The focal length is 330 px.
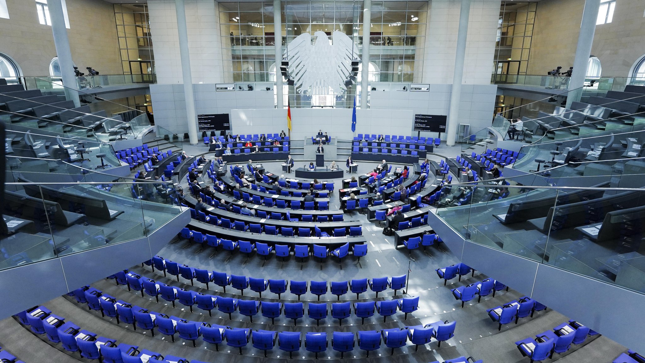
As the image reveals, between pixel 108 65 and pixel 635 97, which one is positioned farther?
pixel 108 65

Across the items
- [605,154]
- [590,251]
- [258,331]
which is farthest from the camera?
[605,154]

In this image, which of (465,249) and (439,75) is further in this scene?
(439,75)

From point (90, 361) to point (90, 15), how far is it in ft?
96.9

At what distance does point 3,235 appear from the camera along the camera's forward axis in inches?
188

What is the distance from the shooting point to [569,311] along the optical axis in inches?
187

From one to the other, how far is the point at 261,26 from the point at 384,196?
67.3 feet

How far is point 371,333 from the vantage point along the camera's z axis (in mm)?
6812

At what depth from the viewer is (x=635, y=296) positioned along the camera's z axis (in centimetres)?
396

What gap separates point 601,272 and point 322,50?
8381 millimetres

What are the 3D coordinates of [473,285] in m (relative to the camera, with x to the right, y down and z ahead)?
(3.87, 2.65, 8.35)

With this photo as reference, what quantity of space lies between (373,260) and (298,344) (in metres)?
4.53

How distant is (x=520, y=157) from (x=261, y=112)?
1803 centimetres

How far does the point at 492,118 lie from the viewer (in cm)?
2642

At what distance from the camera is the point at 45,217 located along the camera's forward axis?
5320 millimetres

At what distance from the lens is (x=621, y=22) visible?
64.8ft

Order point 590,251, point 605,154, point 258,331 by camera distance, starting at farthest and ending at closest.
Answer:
point 605,154
point 258,331
point 590,251

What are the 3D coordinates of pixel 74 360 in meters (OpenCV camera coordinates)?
(-5.36, 3.87, 7.05)

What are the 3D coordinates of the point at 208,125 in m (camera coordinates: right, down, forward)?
(-8.99, -4.40, 25.84)

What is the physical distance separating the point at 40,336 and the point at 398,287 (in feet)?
28.7

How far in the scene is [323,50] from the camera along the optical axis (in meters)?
9.81

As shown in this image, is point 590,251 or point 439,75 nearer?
point 590,251

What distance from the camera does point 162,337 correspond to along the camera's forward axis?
7688mm
